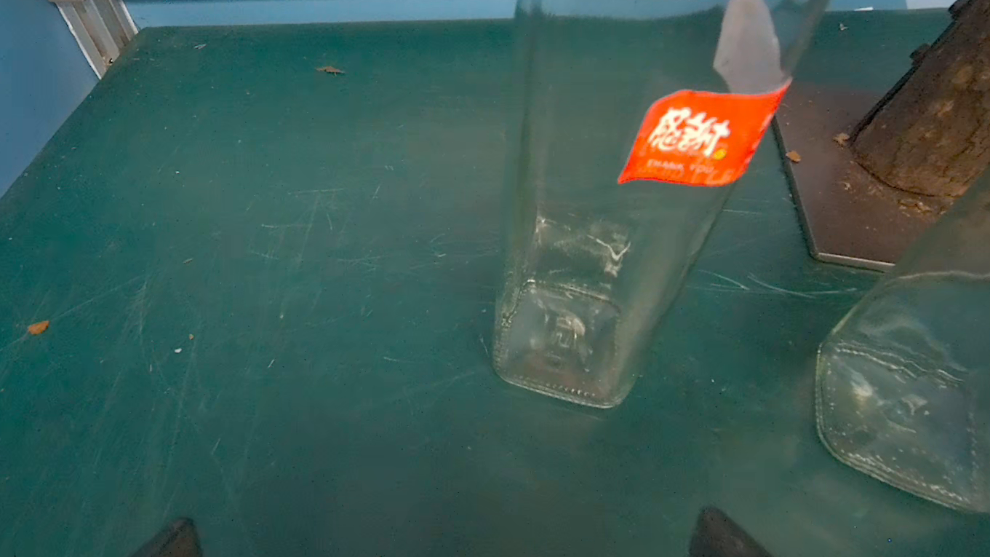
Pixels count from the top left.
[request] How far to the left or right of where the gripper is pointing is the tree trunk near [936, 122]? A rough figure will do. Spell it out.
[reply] right: twenty-two centimetres
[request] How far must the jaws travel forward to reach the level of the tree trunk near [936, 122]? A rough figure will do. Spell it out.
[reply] sixteen centimetres
